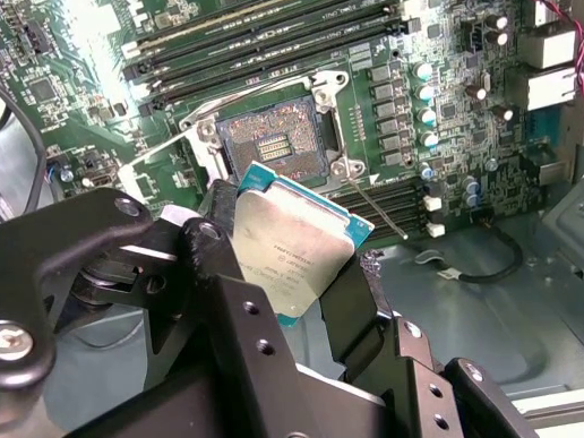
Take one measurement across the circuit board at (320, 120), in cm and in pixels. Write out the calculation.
Real size ≈ 31.0 cm
Opposite edges: (34, 120), (557, 120)
Size in the image = 557 − 34 = 523 px
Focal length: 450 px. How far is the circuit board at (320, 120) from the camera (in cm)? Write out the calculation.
Depth = focal length × real size ÷ size in the image = 450 × 31.0 ÷ 523 = 26.7 cm
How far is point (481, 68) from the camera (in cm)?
25.1
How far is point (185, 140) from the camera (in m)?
0.277
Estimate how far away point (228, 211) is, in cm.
12.8
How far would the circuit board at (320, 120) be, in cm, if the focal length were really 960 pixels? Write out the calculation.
Depth = focal length × real size ÷ size in the image = 960 × 31.0 ÷ 523 = 56.9 cm
